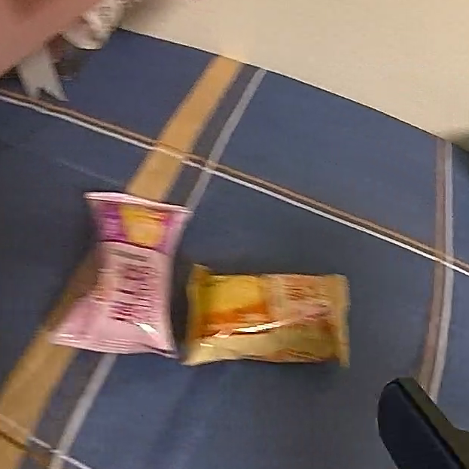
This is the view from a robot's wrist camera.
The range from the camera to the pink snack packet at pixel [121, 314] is 9.5 inches.
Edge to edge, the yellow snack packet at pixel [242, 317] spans 1.9 inches.
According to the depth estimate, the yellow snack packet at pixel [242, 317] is 9.6 inches from the camera.
